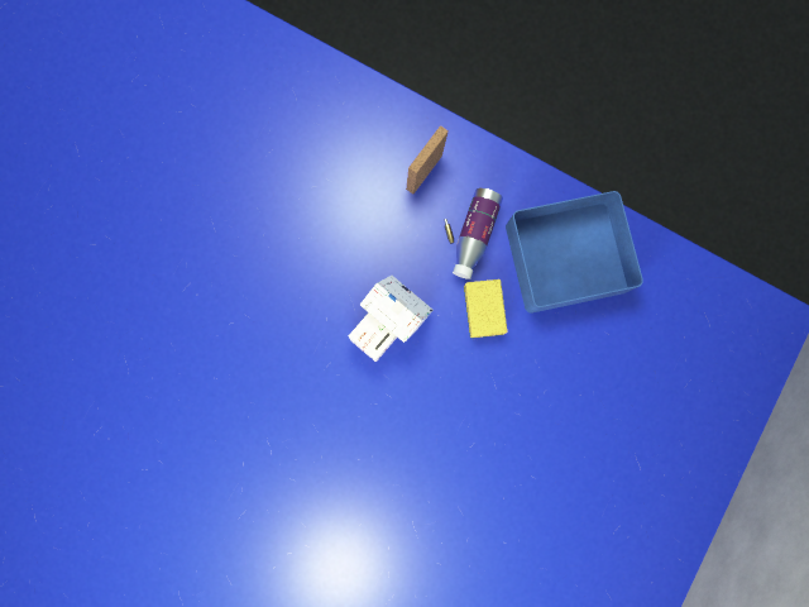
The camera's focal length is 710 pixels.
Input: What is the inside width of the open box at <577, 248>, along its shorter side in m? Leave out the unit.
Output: 0.152
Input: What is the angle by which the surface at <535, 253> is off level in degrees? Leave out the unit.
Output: 0
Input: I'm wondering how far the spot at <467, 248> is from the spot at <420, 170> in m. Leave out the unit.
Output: 0.143
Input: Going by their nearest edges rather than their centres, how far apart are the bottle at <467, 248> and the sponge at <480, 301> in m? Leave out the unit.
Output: 0.007
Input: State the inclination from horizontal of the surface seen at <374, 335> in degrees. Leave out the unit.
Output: 0
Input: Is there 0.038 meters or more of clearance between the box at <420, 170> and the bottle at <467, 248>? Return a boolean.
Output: true
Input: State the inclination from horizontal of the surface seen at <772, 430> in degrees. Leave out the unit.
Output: 90
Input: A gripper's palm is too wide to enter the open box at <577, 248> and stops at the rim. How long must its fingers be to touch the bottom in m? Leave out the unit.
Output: 0.064
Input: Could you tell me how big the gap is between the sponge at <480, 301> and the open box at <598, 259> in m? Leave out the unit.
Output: 0.034
